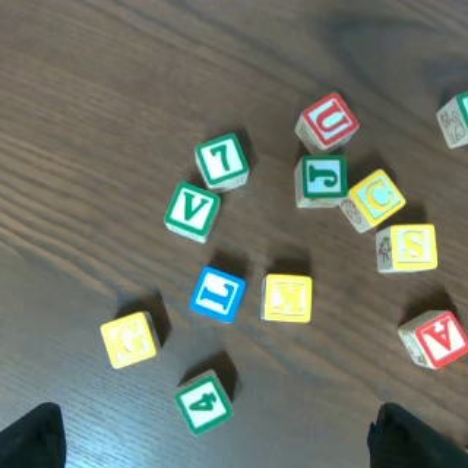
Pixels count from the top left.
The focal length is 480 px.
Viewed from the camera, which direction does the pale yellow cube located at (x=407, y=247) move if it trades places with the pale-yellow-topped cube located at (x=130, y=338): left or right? left
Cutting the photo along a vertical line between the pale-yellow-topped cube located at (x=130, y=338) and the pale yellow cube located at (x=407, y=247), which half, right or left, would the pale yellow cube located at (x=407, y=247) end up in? right
